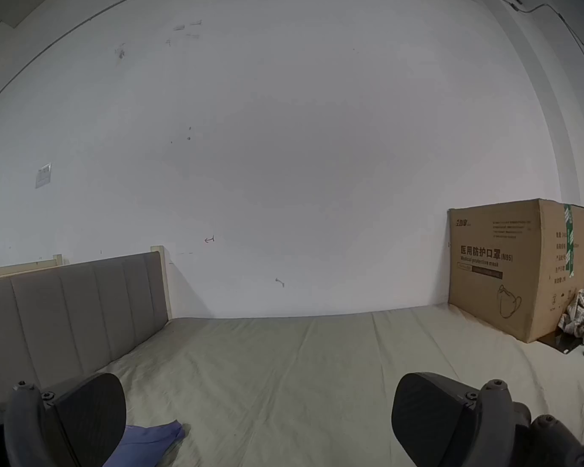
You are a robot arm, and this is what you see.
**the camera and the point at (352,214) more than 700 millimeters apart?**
yes

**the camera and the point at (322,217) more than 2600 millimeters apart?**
no

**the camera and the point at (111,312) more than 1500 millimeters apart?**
no

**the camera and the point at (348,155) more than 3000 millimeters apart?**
no

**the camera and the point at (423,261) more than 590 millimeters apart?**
yes

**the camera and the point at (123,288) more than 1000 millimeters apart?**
no

